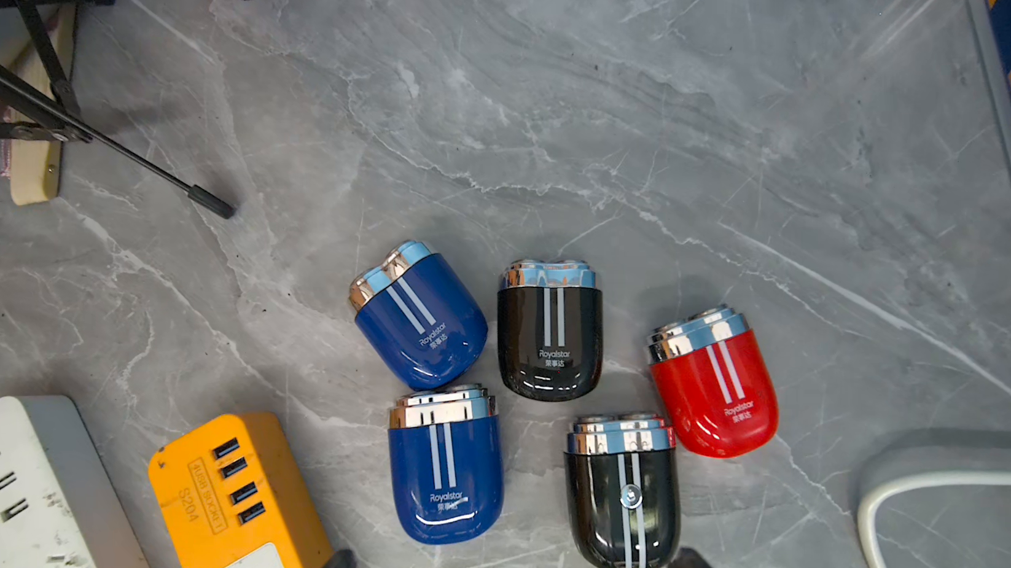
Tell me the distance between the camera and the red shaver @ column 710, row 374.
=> 8in
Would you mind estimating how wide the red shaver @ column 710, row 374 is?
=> 2in
